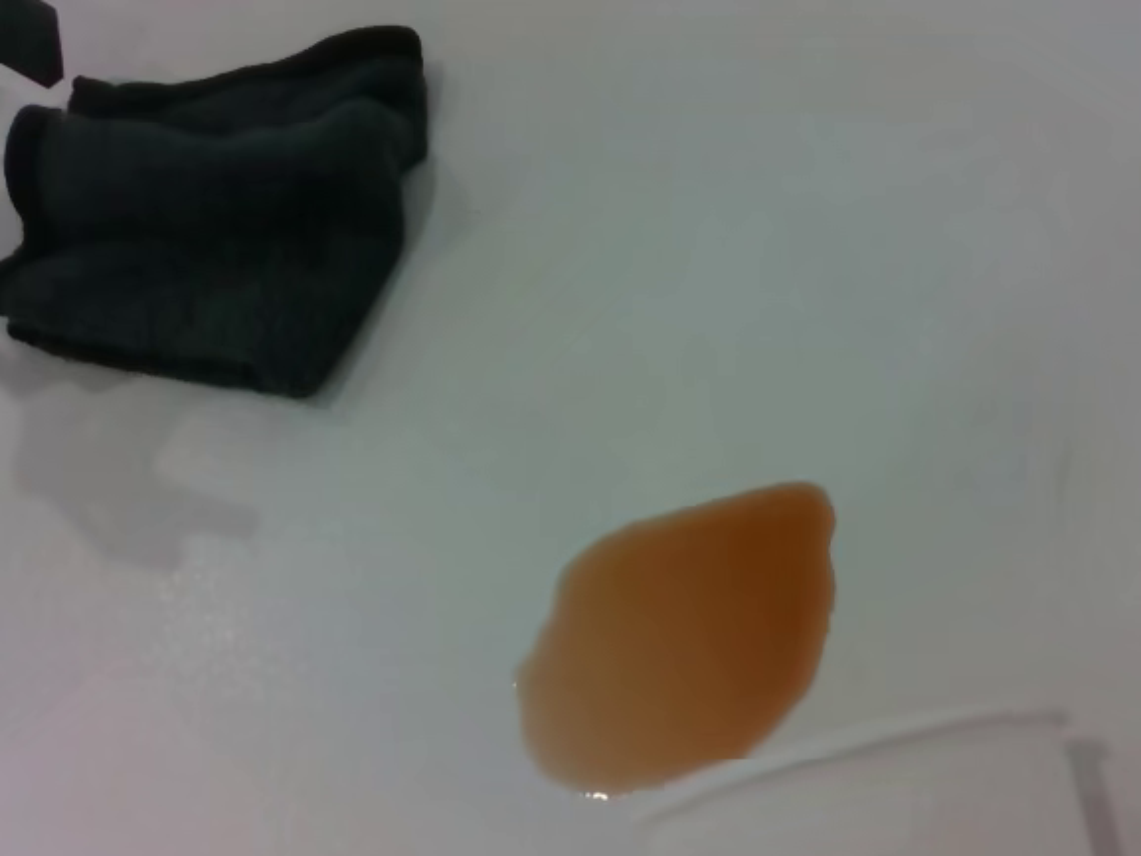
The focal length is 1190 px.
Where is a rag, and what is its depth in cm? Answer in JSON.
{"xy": [220, 208], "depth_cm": 30.1}
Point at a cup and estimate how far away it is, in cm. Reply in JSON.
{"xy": [871, 841], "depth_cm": 22.6}
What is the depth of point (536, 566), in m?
0.265
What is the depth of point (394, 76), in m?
0.317
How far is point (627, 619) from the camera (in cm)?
25.5
